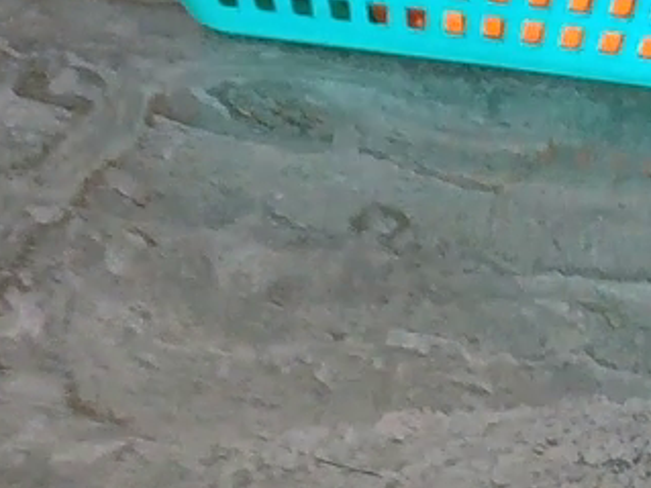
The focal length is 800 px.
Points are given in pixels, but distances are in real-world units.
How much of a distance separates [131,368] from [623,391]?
0.354 ft

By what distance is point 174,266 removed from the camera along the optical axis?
0.642ft

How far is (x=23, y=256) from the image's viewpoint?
0.200 m

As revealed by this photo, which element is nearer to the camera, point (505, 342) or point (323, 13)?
point (505, 342)

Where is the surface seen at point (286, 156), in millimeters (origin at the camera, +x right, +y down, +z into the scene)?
(-10, -23, 218)

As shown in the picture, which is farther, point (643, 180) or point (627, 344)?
point (643, 180)

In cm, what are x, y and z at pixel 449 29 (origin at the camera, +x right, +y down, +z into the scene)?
(3.5, -5.9, 22.3)

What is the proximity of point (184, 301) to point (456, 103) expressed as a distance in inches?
3.80

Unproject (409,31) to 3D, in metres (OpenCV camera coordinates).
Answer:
(0.024, -0.058, 0.225)

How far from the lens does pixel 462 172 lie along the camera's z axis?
212 millimetres

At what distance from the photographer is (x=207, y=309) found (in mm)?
187

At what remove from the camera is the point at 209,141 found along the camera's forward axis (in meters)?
0.223

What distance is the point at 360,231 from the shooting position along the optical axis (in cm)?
20.0

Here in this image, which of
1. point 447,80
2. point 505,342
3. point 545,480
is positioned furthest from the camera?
point 447,80

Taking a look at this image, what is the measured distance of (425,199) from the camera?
206mm

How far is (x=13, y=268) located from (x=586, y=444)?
0.138m

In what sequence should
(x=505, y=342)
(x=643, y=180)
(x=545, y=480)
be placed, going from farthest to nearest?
(x=643, y=180) > (x=505, y=342) > (x=545, y=480)

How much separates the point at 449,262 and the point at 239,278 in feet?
0.165

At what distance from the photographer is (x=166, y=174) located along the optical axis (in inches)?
8.49

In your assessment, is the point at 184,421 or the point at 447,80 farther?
the point at 447,80

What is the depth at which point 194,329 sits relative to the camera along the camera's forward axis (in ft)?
0.602

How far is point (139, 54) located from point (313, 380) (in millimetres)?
124
